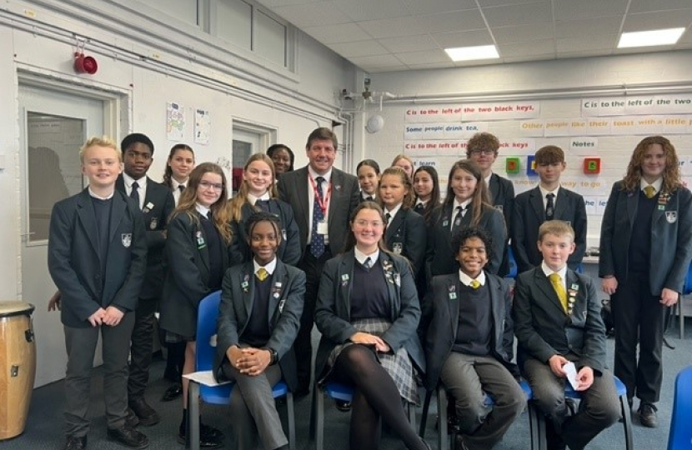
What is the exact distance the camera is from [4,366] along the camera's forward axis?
2.46m

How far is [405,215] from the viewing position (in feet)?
9.58

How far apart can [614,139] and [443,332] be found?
4.52 meters

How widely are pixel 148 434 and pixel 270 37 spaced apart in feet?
13.0

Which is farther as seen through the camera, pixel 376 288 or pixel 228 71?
pixel 228 71

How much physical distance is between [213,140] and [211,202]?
1.86 m

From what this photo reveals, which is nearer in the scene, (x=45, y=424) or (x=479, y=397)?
(x=479, y=397)

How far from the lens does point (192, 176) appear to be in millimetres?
2699

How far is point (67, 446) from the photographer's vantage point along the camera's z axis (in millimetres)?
2375

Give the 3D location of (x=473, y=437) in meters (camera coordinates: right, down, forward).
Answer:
(0.57, 0.95, 2.23)

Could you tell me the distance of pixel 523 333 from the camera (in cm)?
246

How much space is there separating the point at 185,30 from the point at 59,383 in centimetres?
275

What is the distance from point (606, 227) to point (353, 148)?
434cm

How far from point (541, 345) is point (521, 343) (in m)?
0.11

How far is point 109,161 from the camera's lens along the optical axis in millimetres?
2395

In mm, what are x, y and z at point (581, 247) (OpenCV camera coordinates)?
(1473, 143, 3123)

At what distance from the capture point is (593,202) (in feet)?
19.3

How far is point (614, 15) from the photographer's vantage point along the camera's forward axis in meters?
4.43

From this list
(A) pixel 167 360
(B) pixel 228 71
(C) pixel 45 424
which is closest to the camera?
(C) pixel 45 424

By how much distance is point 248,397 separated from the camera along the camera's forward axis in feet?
6.94

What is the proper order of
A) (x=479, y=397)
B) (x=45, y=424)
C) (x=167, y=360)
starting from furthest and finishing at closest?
(x=167, y=360) > (x=45, y=424) > (x=479, y=397)

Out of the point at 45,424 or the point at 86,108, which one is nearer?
the point at 45,424

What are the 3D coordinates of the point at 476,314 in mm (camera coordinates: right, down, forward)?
(638, 438, 2441)
